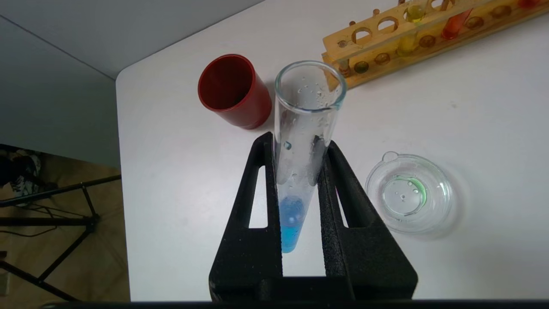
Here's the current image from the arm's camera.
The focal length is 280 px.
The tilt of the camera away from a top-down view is 23°.
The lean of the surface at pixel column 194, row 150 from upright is 90°.
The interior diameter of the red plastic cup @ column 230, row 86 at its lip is 76 millimeters.
